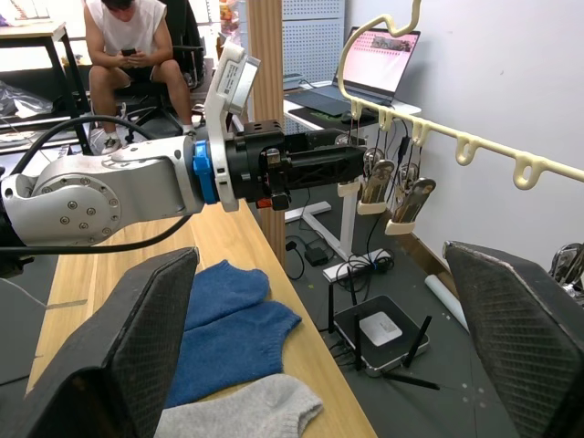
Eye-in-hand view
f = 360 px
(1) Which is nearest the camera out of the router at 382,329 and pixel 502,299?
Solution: Pixel 502,299.
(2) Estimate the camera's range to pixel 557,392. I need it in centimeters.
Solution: 6.2 cm.
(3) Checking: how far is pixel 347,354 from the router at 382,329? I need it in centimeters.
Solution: 13.4 cm.
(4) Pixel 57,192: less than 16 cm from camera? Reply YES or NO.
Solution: NO.
